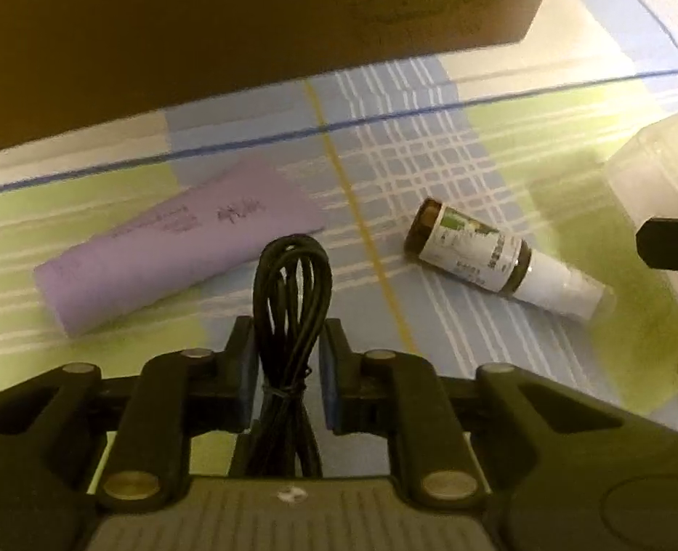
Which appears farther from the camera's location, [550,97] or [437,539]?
[550,97]

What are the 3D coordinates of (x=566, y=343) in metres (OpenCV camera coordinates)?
(0.094, 0.030, 0.209)

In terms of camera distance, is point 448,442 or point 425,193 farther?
point 425,193

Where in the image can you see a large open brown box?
[190, 6]

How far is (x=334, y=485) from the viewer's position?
0.07m

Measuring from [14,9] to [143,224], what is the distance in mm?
92

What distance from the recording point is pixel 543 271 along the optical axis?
199mm

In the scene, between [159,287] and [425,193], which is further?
[425,193]

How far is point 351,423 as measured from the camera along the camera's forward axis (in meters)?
0.10

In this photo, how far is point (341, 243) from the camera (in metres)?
0.21

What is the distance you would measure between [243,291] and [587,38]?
0.904ft

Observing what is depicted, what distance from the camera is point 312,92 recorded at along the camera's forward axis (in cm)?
24.6

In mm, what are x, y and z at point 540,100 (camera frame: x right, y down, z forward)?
(112, -91, 270)

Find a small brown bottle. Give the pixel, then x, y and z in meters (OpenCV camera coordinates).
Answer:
(503, 264), at (0.062, -0.003, 0.197)

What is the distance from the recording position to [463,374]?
198 millimetres

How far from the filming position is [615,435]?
0.07 m

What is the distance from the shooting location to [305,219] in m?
0.21

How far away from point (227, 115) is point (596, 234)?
0.596 feet

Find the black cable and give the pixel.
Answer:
[292,311]

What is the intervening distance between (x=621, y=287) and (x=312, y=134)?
0.523ft

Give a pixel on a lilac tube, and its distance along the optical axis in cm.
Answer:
(176,253), 18.2 cm
